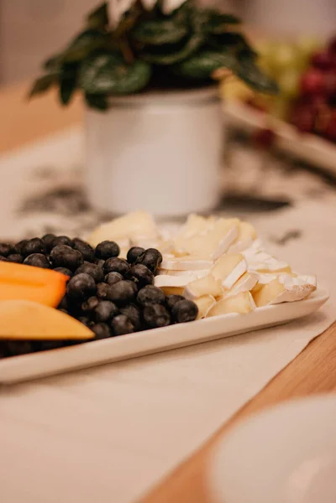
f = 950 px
1. Would a 220 millimeters slot accommodate the white planter at pixel (156, 152) widthwise?
Yes
2. Please compare the white planter at pixel (156, 152) and the white cheese cube at pixel (285, 289) and say which is nearer to the camera. Reply in plain English.
The white cheese cube is the nearer one.
